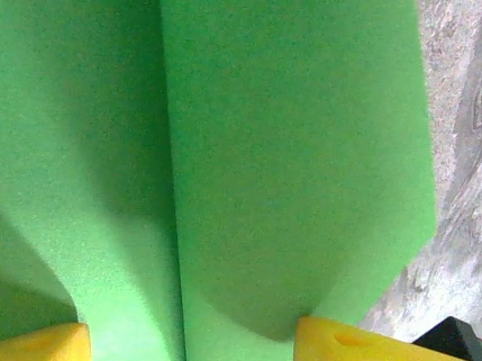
Lateral offset, tool tip to the green sheet seen at column 16, row 104?
That's 0.025 m left.
In the hand cam, gripper up or down to aim squarely at the green sheet seen at column 16, row 104?
Direction: up.
I want to know how far the green sheet seen at column 16, row 104 is from the camera.
Maybe 0.063 m.
